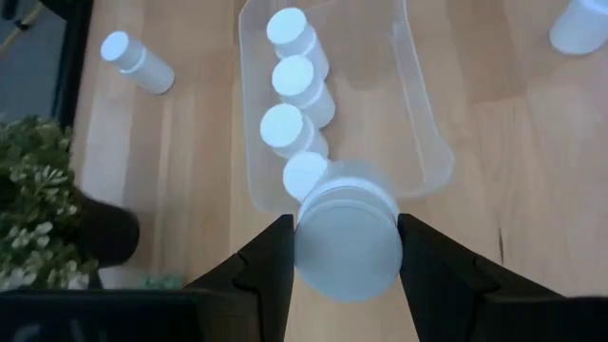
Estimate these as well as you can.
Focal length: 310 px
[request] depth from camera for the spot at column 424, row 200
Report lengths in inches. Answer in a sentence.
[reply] In this image, the depth of the spot at column 424, row 200 is roughly 10.6 in.
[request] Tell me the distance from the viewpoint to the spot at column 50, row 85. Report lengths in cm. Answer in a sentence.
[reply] The camera is separated from the spot at column 50, row 85 by 42.7 cm.
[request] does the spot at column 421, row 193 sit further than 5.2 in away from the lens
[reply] Yes.
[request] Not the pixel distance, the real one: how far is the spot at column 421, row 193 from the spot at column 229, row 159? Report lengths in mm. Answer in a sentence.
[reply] Between the spot at column 421, row 193 and the spot at column 229, row 159, the distance is 198 mm.
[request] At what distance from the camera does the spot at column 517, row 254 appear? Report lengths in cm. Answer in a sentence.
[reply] Relative to the camera, the spot at column 517, row 254 sits at a depth of 24.1 cm.
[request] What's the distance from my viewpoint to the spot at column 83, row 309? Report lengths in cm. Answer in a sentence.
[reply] The spot at column 83, row 309 appears at a camera distance of 3.7 cm.
